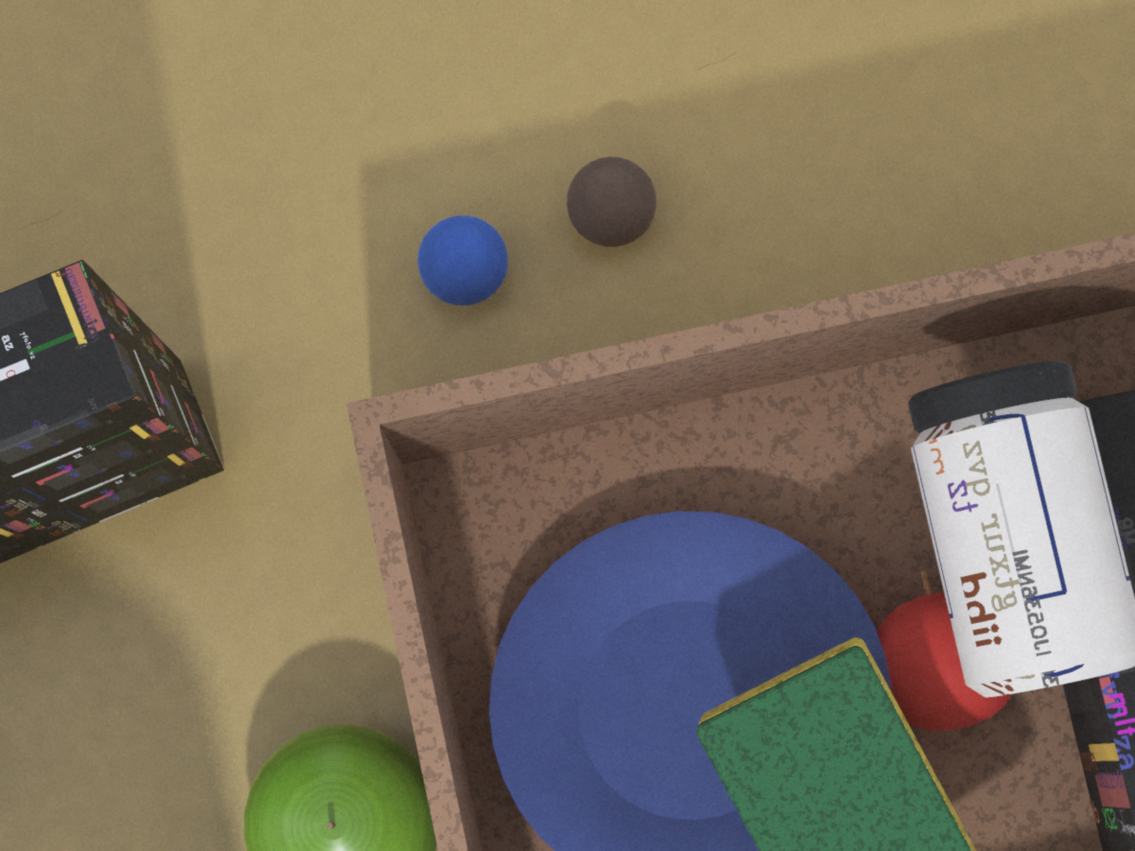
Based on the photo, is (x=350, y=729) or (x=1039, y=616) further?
(x=350, y=729)

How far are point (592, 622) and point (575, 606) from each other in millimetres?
10

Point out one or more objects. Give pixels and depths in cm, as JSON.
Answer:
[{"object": "jar", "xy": [1022, 529], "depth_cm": 85.1}, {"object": "ball", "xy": [462, 260], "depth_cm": 96.7}]

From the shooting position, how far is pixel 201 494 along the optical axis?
0.992 metres

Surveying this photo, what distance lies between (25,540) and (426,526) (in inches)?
6.78

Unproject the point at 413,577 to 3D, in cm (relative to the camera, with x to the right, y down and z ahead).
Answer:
(-6.1, 6.0, 88.6)

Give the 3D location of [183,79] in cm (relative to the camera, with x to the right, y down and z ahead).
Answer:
(-17.5, -15.7, 102.1)

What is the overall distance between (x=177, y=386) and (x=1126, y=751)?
1.369 feet

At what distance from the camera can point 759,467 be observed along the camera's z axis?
3.246 ft

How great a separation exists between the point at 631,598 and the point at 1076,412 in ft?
0.682

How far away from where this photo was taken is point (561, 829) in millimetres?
915

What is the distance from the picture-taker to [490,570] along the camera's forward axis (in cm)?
98.3

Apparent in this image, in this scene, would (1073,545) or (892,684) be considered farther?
(892,684)

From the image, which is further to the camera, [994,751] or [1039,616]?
[994,751]

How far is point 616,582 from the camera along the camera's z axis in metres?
0.957

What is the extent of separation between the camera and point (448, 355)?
100.1 centimetres

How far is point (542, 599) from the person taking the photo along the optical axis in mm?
951

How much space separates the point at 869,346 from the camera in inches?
37.37
